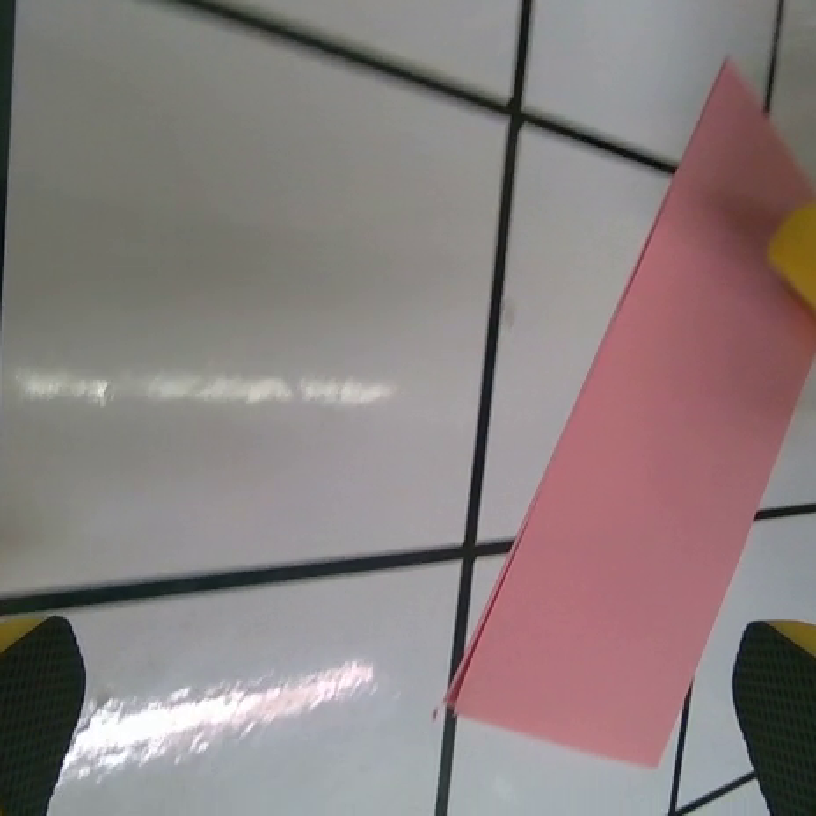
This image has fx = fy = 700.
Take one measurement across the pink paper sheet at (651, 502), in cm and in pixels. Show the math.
Physical size ≈ 19.1 cm
Endpoints: (548, 739), (798, 169)
Apparent size = √((798 − 548)² + (739 − 169)²) = 622 px
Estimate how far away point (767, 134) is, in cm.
20.9
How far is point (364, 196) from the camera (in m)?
0.136
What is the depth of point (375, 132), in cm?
13.6
